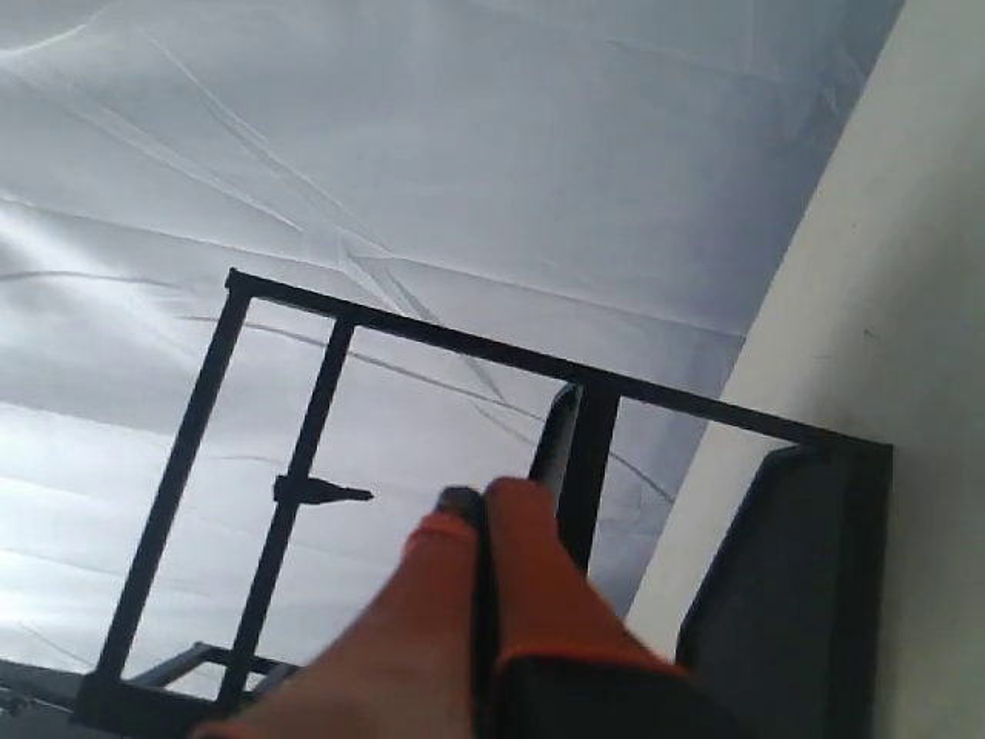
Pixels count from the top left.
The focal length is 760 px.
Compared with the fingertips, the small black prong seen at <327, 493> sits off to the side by 8cm left.
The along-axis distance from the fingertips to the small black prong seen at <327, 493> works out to 25cm.
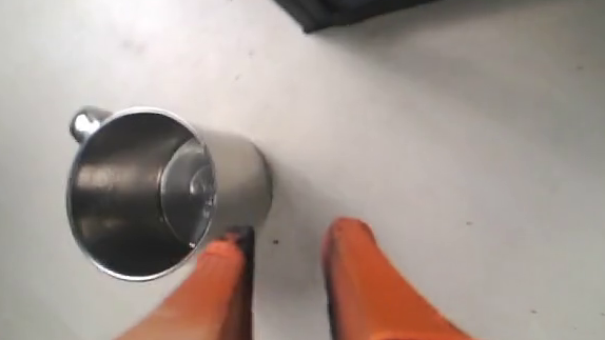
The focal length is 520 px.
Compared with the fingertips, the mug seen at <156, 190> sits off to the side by 8cm left.
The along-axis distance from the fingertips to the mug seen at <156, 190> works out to 19cm.
